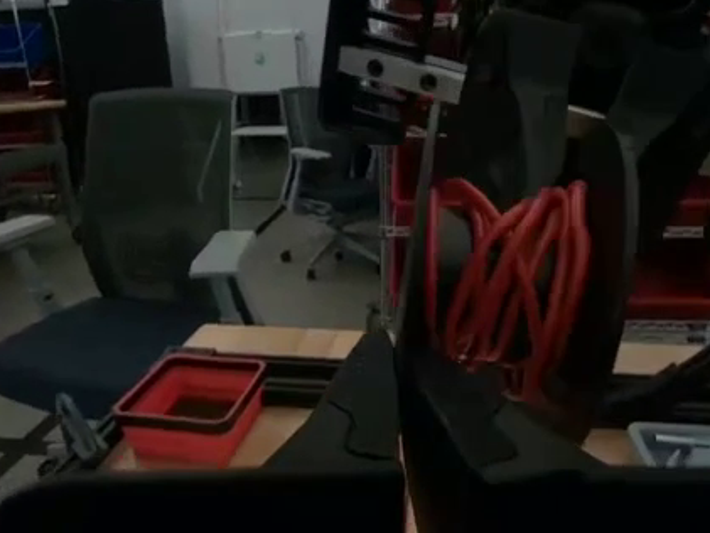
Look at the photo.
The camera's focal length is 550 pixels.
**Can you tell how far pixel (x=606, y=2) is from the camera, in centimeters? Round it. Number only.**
17

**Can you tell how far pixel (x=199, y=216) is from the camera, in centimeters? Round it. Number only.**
141

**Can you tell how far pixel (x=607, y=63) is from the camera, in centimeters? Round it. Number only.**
16

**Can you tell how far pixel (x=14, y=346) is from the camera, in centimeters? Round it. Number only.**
127

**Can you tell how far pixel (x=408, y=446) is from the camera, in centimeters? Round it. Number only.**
9

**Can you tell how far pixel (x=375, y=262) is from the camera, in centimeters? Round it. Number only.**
322

